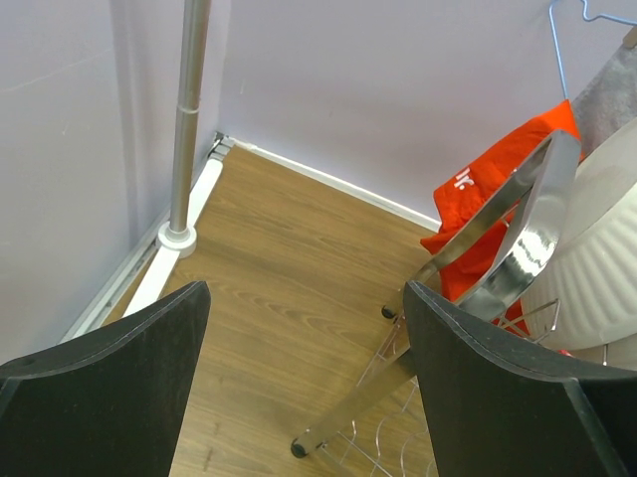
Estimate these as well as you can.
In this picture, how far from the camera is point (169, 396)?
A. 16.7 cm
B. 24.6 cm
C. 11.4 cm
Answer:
C. 11.4 cm
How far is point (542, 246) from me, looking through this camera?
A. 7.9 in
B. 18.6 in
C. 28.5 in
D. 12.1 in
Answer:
A. 7.9 in
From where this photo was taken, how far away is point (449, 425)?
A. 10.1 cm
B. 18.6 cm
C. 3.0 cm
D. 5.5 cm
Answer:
A. 10.1 cm
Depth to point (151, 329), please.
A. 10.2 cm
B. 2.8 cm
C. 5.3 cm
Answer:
A. 10.2 cm
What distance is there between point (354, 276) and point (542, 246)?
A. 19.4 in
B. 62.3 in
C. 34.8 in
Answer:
A. 19.4 in
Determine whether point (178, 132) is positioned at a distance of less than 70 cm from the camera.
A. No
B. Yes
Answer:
B. Yes
